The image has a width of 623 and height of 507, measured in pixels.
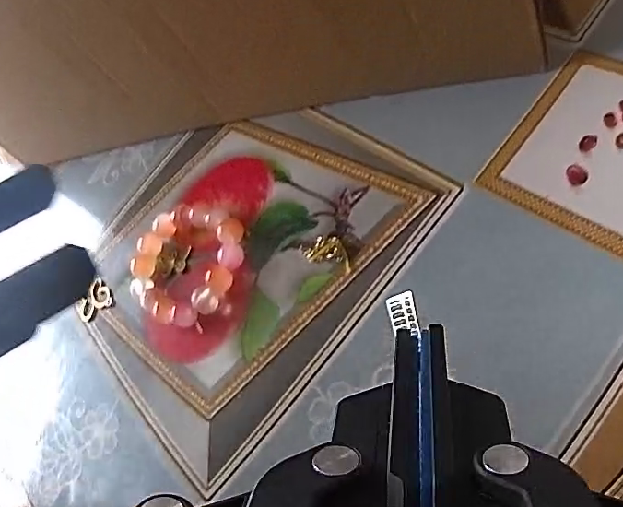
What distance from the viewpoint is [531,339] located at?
146 mm

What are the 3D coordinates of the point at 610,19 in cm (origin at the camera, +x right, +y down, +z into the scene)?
(10.9, -8.7, 17.6)

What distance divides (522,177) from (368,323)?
6.7 centimetres

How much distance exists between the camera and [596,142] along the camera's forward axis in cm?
15.9

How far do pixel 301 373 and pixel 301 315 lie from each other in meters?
0.02

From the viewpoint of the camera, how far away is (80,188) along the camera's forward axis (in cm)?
27.9

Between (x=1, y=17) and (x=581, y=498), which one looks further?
(x=1, y=17)

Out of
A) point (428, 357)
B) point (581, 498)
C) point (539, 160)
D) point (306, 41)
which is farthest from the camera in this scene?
point (306, 41)

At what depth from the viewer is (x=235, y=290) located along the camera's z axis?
202mm

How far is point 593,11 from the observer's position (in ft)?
0.59

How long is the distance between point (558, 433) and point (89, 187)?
24.1cm

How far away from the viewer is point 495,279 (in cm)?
15.9

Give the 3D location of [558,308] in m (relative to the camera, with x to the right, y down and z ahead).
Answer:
(0.067, 0.016, 0.145)

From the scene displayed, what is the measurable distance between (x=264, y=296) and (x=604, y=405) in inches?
4.53

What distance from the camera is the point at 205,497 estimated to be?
172mm

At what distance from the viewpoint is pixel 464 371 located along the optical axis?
5.98 inches

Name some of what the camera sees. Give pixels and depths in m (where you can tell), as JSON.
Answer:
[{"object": "small silver hair clip", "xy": [404, 314]}, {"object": "patterned tablecloth", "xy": [597, 333], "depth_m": 0.136}, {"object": "gold brooch", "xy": [99, 298]}]

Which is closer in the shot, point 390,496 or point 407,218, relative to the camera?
point 390,496
